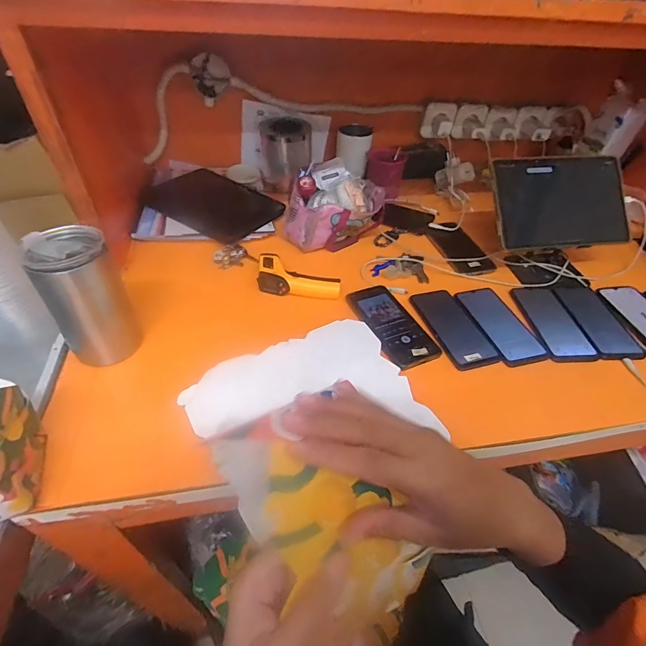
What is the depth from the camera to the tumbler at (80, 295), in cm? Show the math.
Opposite edges: (54, 228), (109, 365)
Actual span across the line of sight ≈ 18.6 cm
Span in pixels = √((109 − 54)² + (365 − 228)²) = 148 px
Focal length ≈ 370 px
Depth = focal length × actual span ÷ span in pixels = 370 × 18.6 ÷ 148 = 46.5 cm
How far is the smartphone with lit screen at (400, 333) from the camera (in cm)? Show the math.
Opposite edges: (362, 289), (422, 363)
Actual span across the line of sight ≈ 14.7 cm
Span in pixels = √((422 − 362)² + (363 − 289)²) = 95 px
Depth = focal length × actual span ÷ span in pixels = 370 × 14.7 ÷ 95 = 57.3 cm
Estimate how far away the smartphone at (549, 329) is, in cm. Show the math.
Opposite edges: (524, 288), (579, 362)
Actual span across the line of sight ≈ 14.6 cm
Span in pixels = √((579 − 524)² + (362 − 288)²) = 92 px
Depth = focal length × actual span ÷ span in pixels = 370 × 14.6 ÷ 92 = 58.7 cm
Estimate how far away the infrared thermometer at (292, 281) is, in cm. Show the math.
Opposite edges: (258, 273), (340, 281)
Actual span across the line of sight ≈ 13.9 cm
Span in pixels = √((340 − 258)² + (281 − 273)²) = 82 px
Depth = focal length × actual span ÷ span in pixels = 370 × 13.9 ÷ 82 = 62.7 cm
